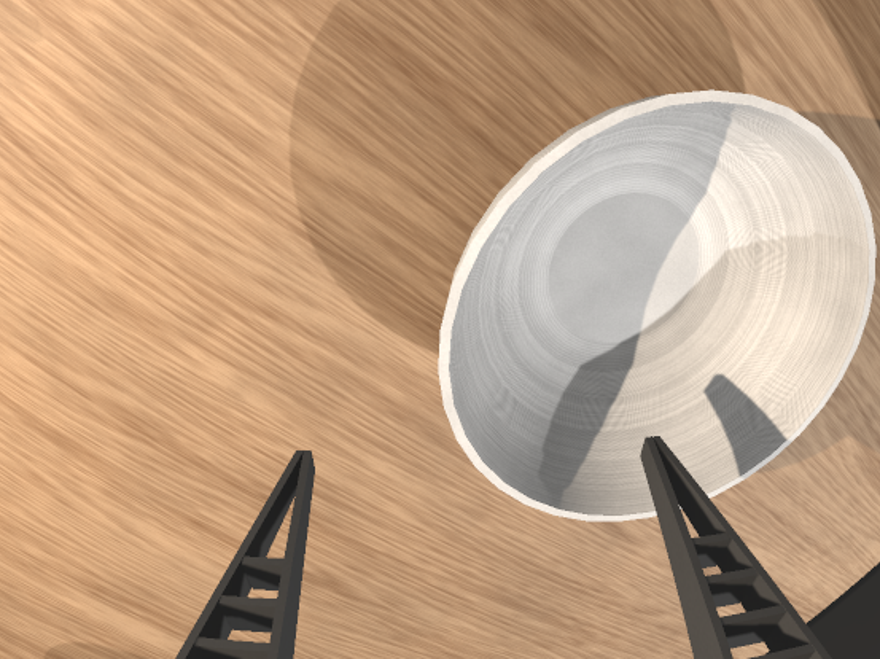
Q1. After a 9 inches push forward along its pointing axis, is the end effector still shy of the bowl near <656, 301>?
A1. no

Q2. Say whether the bowl near <656, 301> is left of the gripper.
A2. no

Q3. In this image, how far are the gripper's fingertips from pixel <449, 600>, in inches? Answer in a sentence.
A3. The distance from the fingertips to pixel <449, 600> is 8.6 inches.

